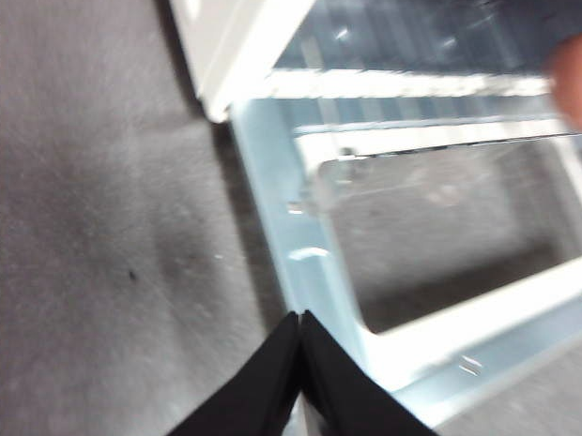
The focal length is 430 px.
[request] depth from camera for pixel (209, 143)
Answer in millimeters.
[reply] 239mm
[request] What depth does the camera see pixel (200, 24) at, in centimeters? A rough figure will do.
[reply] 19cm
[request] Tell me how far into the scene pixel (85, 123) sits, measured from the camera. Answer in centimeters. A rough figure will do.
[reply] 21cm
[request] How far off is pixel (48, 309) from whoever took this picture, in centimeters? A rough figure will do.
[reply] 18cm
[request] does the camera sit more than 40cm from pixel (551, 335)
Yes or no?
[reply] No
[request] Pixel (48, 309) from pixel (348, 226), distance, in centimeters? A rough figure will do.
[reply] 16cm
